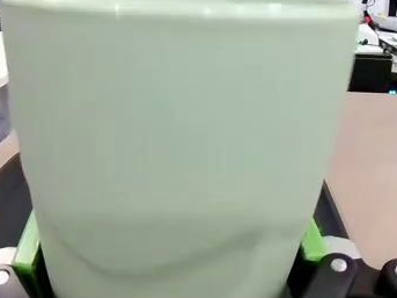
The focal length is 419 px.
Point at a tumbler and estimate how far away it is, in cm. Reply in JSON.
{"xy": [176, 150], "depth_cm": 7.0}
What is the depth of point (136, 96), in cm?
6.6
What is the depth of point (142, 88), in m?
0.065
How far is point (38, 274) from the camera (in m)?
0.103
